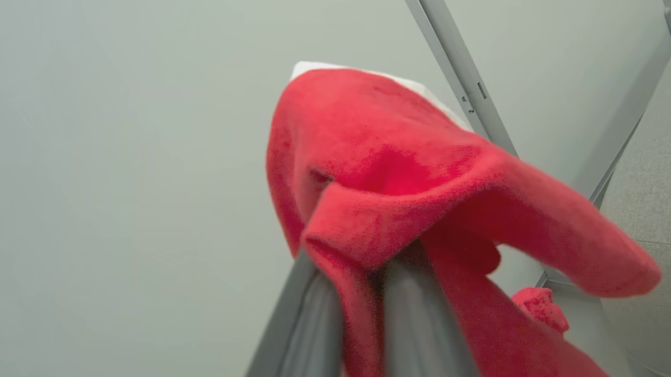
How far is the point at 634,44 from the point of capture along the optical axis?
1087 millimetres

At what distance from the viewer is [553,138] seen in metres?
0.874

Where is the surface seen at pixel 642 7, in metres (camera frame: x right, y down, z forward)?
(0.941, -0.552, 1.121)

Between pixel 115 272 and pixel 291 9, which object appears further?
pixel 291 9

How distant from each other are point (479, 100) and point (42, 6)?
68.3cm

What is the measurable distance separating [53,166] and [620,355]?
0.895 m

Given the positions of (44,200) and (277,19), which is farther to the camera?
(277,19)

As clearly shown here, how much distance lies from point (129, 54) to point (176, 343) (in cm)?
33.3

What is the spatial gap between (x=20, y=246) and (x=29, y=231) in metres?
0.016

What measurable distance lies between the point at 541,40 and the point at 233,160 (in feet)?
2.442

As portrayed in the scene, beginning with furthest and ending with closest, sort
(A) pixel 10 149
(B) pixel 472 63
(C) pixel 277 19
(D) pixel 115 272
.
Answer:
(B) pixel 472 63, (C) pixel 277 19, (D) pixel 115 272, (A) pixel 10 149

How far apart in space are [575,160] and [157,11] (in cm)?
92.2

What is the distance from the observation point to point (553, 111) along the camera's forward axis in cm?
87.3

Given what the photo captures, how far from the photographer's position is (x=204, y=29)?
0.477 meters

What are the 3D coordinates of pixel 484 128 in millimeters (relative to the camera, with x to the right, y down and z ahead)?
(291, -117, 760)

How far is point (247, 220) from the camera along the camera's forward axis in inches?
20.45

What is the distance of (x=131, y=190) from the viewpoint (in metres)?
0.445

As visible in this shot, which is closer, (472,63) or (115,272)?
(115,272)

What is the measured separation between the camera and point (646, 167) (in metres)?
0.536

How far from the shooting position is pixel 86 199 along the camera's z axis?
0.423m

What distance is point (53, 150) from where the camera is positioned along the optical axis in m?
0.404

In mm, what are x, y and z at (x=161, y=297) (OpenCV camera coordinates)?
(-196, 123, 468)

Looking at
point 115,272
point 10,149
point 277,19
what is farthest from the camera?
point 277,19
